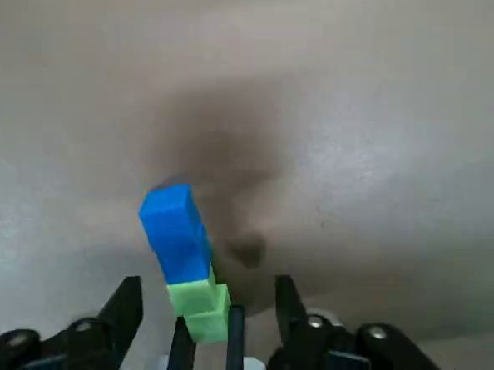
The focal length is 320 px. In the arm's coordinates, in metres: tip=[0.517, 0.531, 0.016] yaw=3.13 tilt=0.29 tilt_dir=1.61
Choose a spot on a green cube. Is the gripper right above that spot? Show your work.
Green cube: pixel (202, 310)
Spot straight below the gripper: (211, 284)
Gap right in the image ≈ -0.003 m
Gap up in the image ≈ 0.004 m
Image right, in the arm's axes = (cos(yaw), sin(yaw)) = (cos(3.13), sin(3.13)) = (-1.000, 0.012)
Image up, in the arm's axes = (-sin(yaw), cos(yaw)) = (-0.012, -1.000)
Move = gap right × image right + gap up × image up = -0.003 × (-1.000, 0.012) + 0.004 × (-0.012, -1.000) = (0.003, -0.004) m
Target = tip + move = (0.517, 0.531) + (0.003, -0.004) = (0.520, 0.527) m
Length of the move = √(0.003² + (-0.004)²) = 0.005 m
Lined up (within 0.02 m)? 0.005 < 0.02, so yes
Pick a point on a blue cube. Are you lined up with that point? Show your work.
Blue cube: pixel (176, 234)
Spot straight below the gripper: (211, 284)
Gap right in the image ≈ -0.011 m
Gap up in the image ≈ 0.042 m
Image right, in the arm's axes = (cos(yaw), sin(yaw)) = (cos(3.13), sin(3.13)) = (-1.000, 0.012)
Image up, in the arm's axes = (-sin(yaw), cos(yaw)) = (-0.012, -1.000)
Move = gap right × image right + gap up × image up = -0.011 × (-1.000, 0.012) + 0.042 × (-0.012, -1.000) = (0.010, -0.042) m
Target = tip + move = (0.517, 0.531) + (0.010, -0.042) = (0.527, 0.489) m
Length of the move = √(0.010² + (-0.042)²) = 0.043 m
Lined up (within 0.02 m)? 0.043 ≥ 0.02, so no
